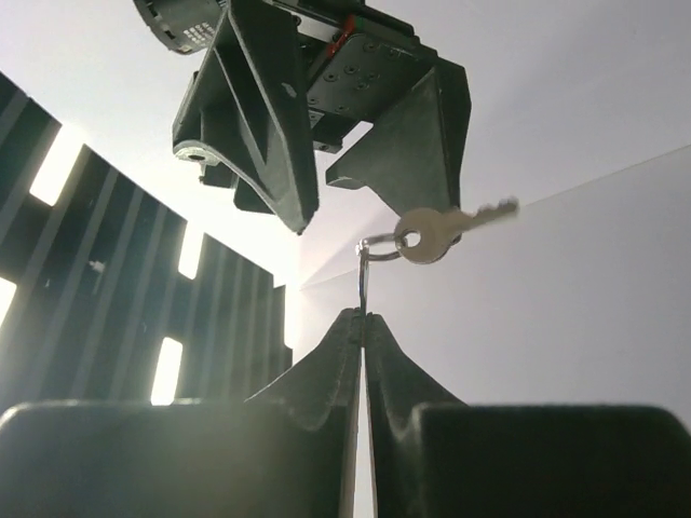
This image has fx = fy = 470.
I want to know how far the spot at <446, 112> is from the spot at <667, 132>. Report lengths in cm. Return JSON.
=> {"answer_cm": 83.6}
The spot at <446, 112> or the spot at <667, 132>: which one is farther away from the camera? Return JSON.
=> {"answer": "spot at <667, 132>"}
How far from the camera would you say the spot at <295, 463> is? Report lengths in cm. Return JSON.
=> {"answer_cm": 4.3}
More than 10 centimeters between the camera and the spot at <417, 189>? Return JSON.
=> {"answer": true}
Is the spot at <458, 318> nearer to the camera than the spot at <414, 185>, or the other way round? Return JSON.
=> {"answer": "spot at <414, 185>"}
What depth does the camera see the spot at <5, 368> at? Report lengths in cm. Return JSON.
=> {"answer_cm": 153.9}
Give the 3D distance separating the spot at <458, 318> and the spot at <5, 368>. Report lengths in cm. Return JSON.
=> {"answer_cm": 147.8}
